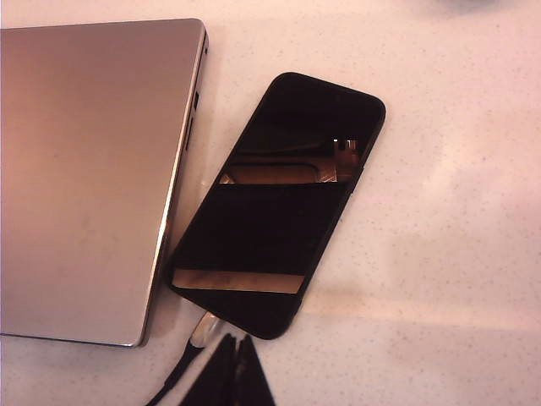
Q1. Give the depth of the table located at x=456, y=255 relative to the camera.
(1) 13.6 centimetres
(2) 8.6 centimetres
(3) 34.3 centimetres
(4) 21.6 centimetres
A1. 4

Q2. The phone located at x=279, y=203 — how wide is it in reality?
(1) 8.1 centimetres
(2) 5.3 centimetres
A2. 1

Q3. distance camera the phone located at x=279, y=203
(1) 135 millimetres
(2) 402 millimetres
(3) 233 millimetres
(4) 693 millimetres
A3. 3

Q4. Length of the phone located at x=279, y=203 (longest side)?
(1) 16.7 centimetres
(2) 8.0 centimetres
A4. 1

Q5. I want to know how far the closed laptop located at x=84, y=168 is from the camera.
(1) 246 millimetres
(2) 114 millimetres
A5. 1

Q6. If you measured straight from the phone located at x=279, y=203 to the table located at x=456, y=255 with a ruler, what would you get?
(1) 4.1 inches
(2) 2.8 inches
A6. 1

